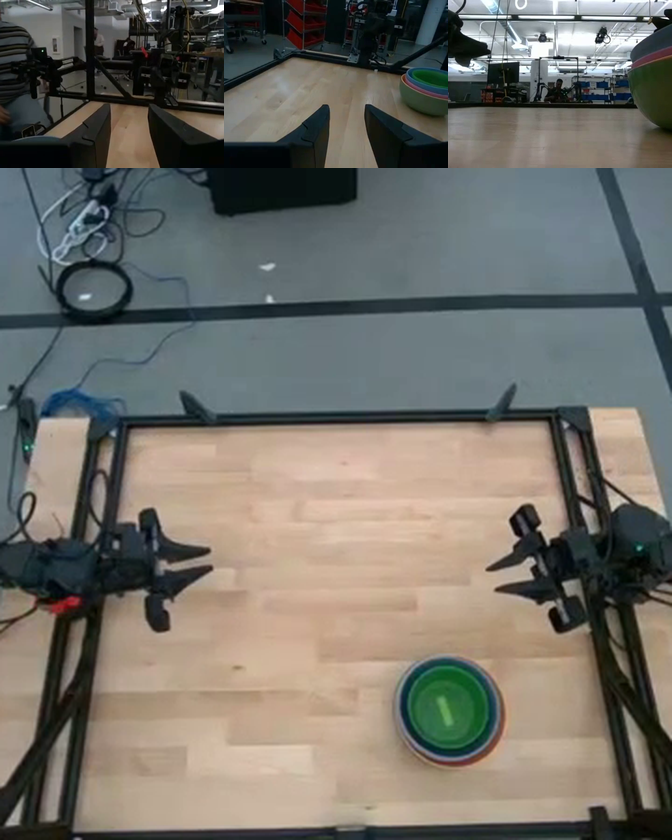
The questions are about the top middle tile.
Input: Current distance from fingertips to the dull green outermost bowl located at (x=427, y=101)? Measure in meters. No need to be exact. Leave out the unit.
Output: 0.37
